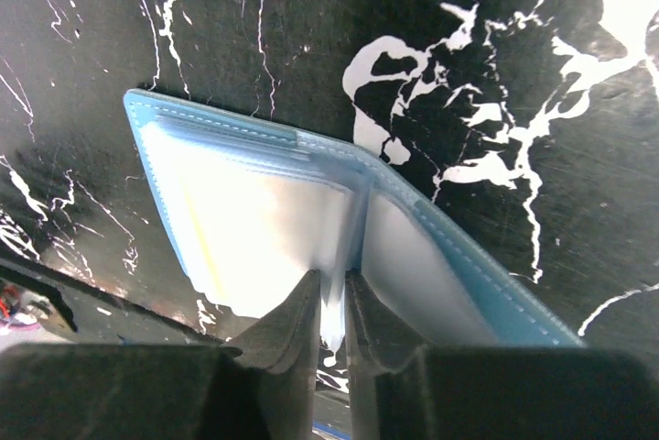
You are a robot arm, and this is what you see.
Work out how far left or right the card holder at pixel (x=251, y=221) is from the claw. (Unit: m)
left: 0.028 m
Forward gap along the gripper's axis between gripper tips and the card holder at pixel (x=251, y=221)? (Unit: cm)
1.0 cm
